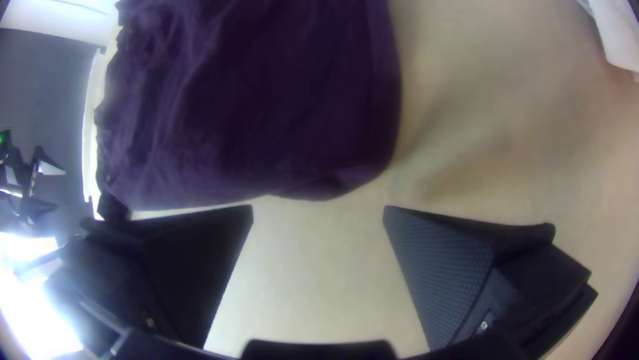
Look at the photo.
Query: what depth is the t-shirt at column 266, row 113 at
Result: Approximately 133 mm.
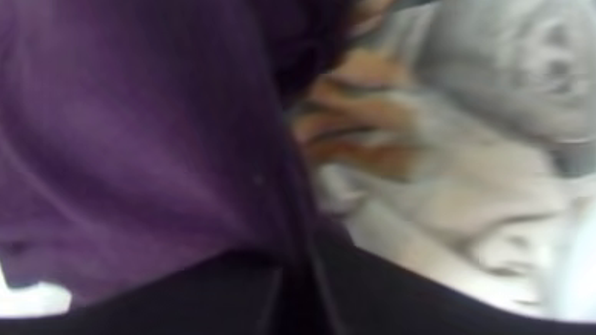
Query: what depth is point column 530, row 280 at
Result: Approximately 239 mm.
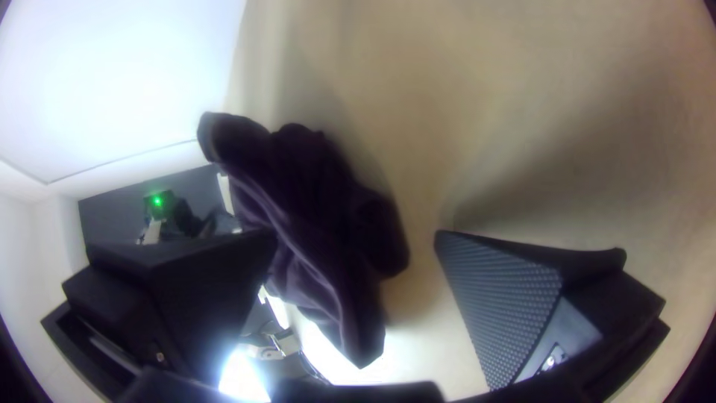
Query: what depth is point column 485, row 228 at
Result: Approximately 96 mm.
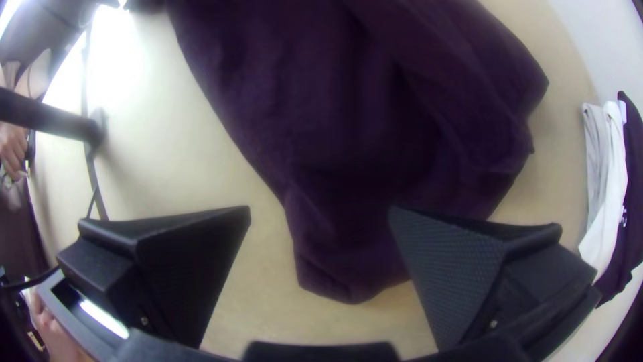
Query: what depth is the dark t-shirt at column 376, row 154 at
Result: Approximately 137 mm.
